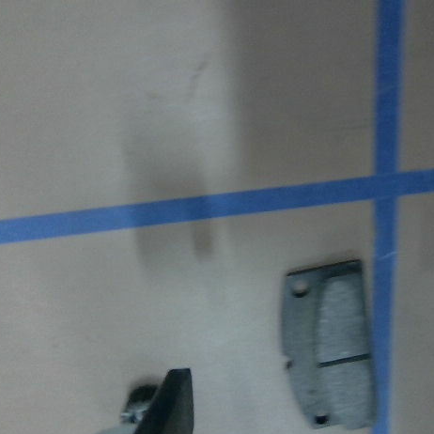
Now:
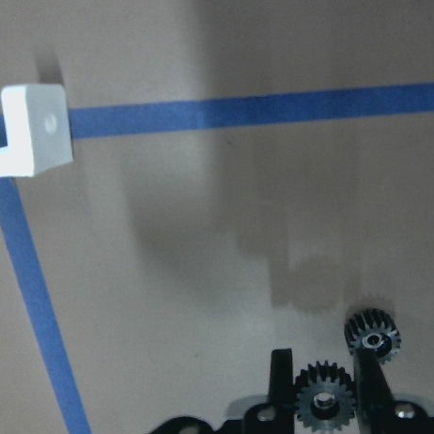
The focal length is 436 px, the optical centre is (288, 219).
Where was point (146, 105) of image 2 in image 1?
out of view
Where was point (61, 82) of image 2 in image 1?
out of view
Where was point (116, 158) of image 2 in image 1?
out of view
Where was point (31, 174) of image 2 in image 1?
out of view
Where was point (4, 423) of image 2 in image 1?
out of view
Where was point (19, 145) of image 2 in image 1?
out of view
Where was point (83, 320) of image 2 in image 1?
out of view
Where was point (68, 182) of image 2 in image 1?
out of view
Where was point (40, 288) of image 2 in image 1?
out of view
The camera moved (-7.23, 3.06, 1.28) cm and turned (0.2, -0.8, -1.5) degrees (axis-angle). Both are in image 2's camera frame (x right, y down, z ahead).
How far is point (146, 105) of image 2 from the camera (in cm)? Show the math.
Match in image 1: out of view, so can't triangulate
Estimated depth ≈ 14.7 cm
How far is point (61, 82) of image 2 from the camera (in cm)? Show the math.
Match in image 1: out of view, so can't triangulate
Estimated depth ≈ 14.3 cm
